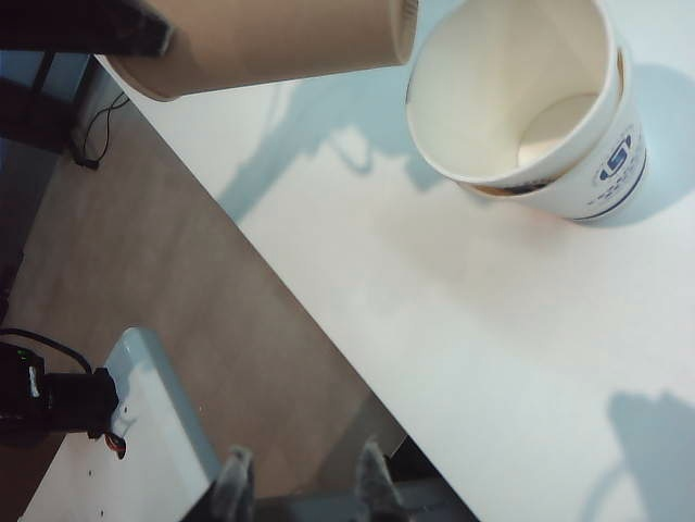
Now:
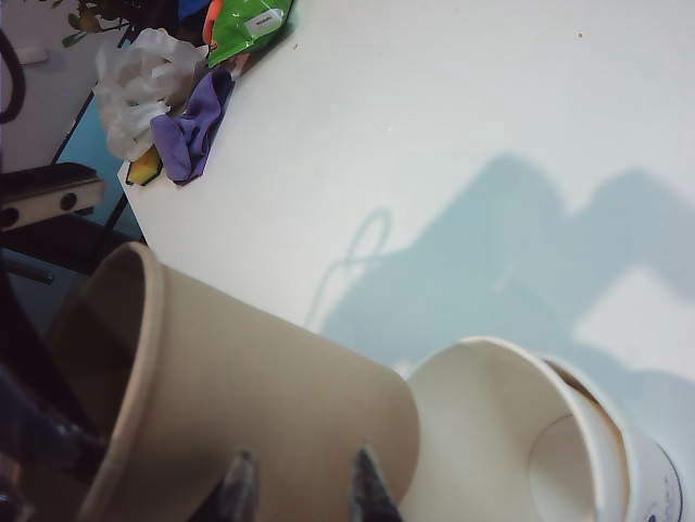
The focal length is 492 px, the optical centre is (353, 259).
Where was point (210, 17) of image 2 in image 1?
out of view
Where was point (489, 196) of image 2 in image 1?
out of view
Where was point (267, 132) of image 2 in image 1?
out of view
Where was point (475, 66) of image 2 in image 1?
out of view
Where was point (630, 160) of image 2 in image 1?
out of view
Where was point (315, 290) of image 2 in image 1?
hidden
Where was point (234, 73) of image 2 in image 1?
out of view
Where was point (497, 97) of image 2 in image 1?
out of view
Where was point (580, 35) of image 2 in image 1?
out of view
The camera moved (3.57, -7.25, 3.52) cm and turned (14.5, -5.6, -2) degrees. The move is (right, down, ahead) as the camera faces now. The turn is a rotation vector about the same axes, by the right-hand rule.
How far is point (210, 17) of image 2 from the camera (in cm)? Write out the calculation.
Match in image 1: out of view, so can't triangulate
Depth: about 69.8 cm
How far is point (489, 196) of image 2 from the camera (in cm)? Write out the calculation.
Match in image 1: out of view, so can't triangulate
Depth: about 31.1 cm
